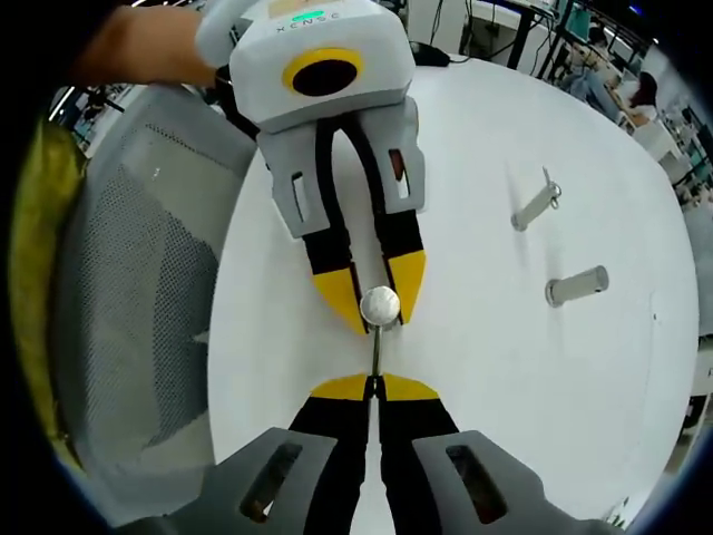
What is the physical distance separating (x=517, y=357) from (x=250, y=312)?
0.743 feet

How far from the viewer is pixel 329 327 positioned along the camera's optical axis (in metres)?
0.17

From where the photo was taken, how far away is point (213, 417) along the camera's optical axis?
157 millimetres

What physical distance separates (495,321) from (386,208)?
0.415 feet

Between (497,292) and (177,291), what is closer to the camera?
(497,292)

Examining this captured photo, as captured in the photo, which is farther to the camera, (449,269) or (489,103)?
(489,103)

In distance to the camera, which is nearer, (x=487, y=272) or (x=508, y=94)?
(x=487, y=272)

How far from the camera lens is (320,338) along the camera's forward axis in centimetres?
17.2

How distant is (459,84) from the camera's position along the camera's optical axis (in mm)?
246

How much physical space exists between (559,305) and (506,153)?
0.17m

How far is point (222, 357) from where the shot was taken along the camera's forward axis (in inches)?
6.76

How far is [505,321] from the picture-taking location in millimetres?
165

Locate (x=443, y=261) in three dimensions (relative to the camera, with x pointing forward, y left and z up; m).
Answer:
(0.181, -0.062, 0.009)

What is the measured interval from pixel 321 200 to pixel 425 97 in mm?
244

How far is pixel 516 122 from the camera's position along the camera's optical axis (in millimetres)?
223

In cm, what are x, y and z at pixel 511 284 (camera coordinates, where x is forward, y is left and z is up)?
(17.2, -12.2, -1.0)

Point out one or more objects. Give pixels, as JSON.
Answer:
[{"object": "cotter pin", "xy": [377, 352]}]

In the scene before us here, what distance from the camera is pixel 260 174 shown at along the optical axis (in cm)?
21.8
